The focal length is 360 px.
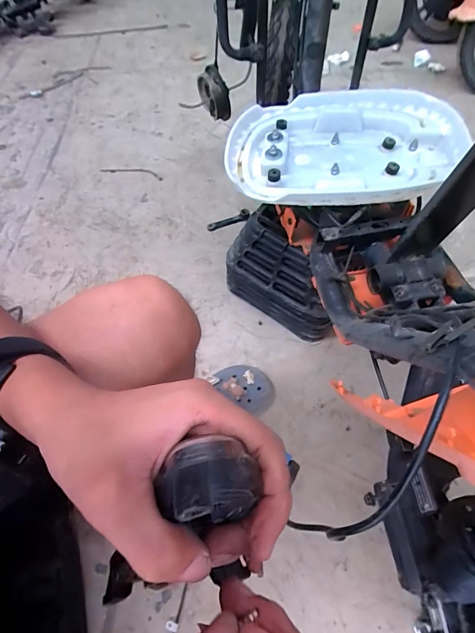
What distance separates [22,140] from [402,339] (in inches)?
48.86

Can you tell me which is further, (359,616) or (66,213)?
(66,213)

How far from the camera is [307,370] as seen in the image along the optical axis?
0.752 metres

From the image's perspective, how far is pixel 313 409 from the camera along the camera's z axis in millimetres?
707

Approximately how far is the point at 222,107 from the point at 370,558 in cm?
99.0

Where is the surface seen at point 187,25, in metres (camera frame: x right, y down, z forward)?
(-0.179, -1.044, 1.275)

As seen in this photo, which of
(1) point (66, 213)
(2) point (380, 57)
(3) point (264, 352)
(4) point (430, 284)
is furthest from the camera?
(2) point (380, 57)

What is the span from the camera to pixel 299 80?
71.1 cm

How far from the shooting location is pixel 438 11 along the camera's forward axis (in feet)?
5.107

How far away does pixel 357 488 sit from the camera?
62.9 cm

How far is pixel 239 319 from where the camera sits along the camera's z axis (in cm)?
81.4

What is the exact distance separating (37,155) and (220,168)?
1.766 ft

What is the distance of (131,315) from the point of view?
0.275m

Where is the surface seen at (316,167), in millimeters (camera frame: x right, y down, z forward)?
(130, -246, 587)

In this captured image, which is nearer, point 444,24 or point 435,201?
point 435,201

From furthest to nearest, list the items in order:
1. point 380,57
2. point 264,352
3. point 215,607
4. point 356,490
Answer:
1. point 380,57
2. point 264,352
3. point 356,490
4. point 215,607

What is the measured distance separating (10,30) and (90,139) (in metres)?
0.602

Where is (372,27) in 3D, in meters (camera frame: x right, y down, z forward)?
(0.258, -0.553, 0.680)

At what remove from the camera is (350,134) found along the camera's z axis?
0.618 meters

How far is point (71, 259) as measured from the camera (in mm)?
877

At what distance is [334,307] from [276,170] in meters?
0.229

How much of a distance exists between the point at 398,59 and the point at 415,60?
0.069 m

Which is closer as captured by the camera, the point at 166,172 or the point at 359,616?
the point at 359,616
